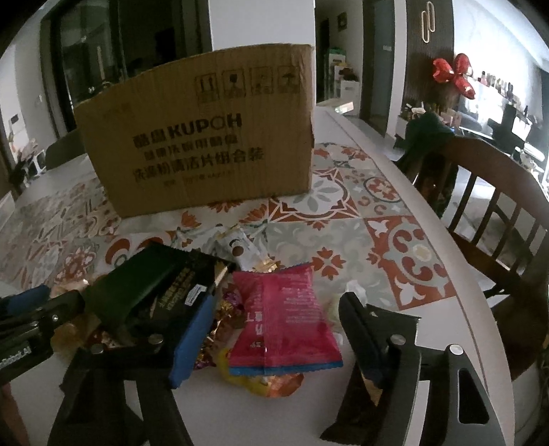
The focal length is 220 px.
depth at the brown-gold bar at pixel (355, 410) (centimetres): 7.7
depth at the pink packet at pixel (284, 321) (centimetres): 10.8
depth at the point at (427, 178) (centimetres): 33.4
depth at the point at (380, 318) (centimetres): 11.7
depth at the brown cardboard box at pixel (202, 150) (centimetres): 18.2
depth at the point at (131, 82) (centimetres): 12.5
